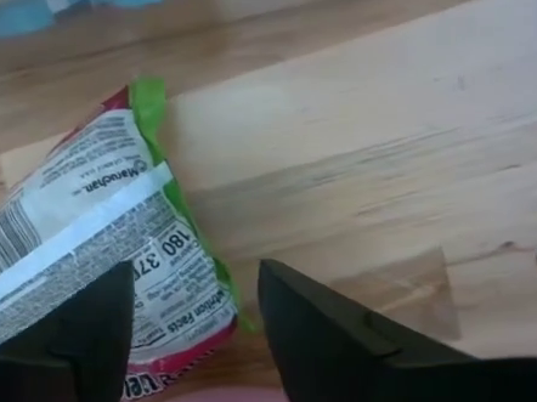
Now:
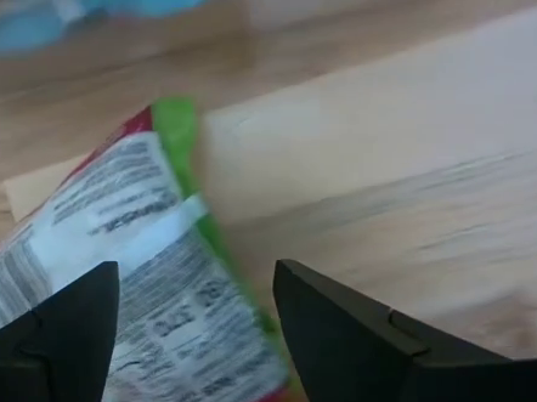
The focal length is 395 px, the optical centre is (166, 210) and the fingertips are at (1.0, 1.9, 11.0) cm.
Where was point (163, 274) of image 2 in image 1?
[134, 227]
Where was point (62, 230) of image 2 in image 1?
[49, 191]
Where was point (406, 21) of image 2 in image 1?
[353, 14]
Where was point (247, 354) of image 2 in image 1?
[204, 295]
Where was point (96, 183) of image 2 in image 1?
[79, 152]
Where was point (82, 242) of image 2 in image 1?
[65, 201]
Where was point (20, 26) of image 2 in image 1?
[12, 14]
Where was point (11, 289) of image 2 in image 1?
[4, 243]
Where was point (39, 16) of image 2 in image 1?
[30, 6]
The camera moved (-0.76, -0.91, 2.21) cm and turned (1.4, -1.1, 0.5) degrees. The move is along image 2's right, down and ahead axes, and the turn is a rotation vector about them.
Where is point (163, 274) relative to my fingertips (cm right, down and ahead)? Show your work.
Same point in image 1: (134, 227)
Lens distortion: small
Without the rotation = (134, 227) rotated by (-1.4, 1.1, -0.5) degrees = (142, 237)
Shift in y = 237 − 274 = -37 px
Pixels from centre = 237 − 210 = 27 px
Depth = (focal length × move down − pixels from centre × move ahead) ÷ shift = (395 × (-0.91) − 27 × 2.21) ÷ (-37) = (-359.45 − 59.67) ÷ (-37) = -419.12 ÷ (-37) = 11.3 cm
Right of the camera = (x − centre x) × depth ÷ focal length = (163 − 166) × 11.3 ÷ 395 = -0.1 cm
Down from the camera = (y − centre y) × depth ÷ focal length = (274 − 210) × 11.3 ÷ 395 = 1.8 cm
Offset = (right, down, depth) − fingertips = (-0.1, 1.8, 11.3) − (1.0, 1.9, 11.0) = (-1.1, -0.1, 0.3) cm
Between the fingers? yes
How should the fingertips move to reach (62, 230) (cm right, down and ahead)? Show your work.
Same point in image 1: (49, 191)
Lens distortion: small
Without the rotation = (49, 191) rotated by (-1.4, 1.1, -0.5) degrees = (57, 202)
Shift in y = 202 − 230 = -28 px
Pixels from centre = 202 − 210 = -8 px
Depth = (focal length × move down − pixels from centre × move ahead) ÷ shift = (395 × (-0.91) − (-8) × 2.21) ÷ (-28) = (-359.45 − (-17.68)) ÷ (-28) = -341.77 ÷ (-28) = 12.2 cm
Right of the camera = (x − centre x) × depth ÷ focal length = (62 − 166) × 12.2 ÷ 395 = -3.2 cm
Down from the camera = (y − centre y) × depth ÷ focal length = (230 − 210) × 12.2 ÷ 395 = 0.6 cm
Offset = (right, down, depth) − fingertips = (-3.2, 0.6, 12.2) − (1.0, 1.9, 11.0) = (-4.2, -1.3, 1.2) cm
Between the fingers? no
